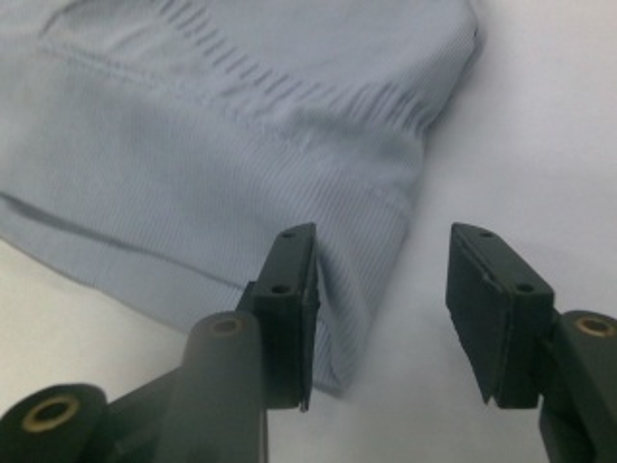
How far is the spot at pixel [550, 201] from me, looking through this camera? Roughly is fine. 13 cm.
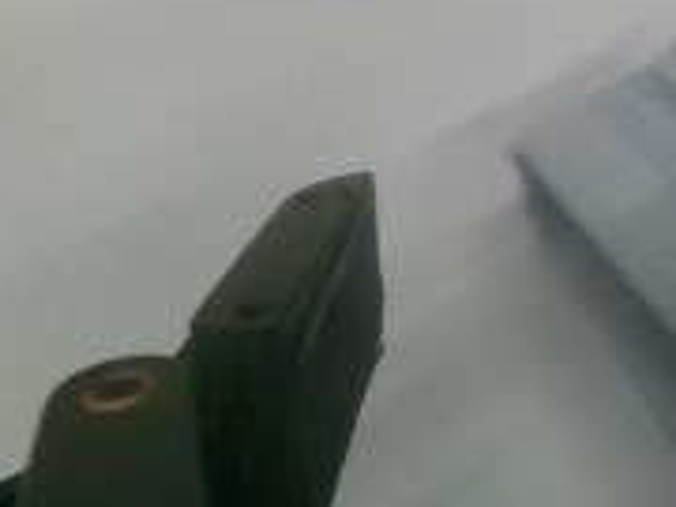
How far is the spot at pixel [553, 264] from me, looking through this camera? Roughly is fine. 14 cm.
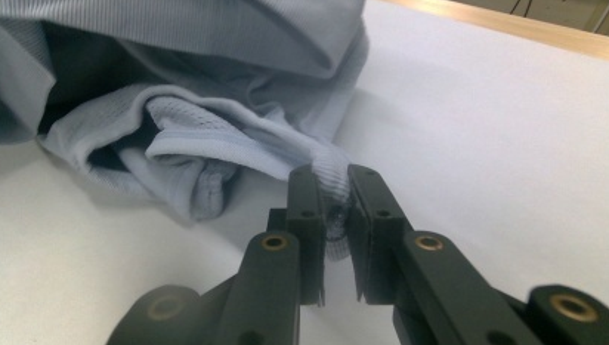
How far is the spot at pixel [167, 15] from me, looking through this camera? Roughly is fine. 12 cm.
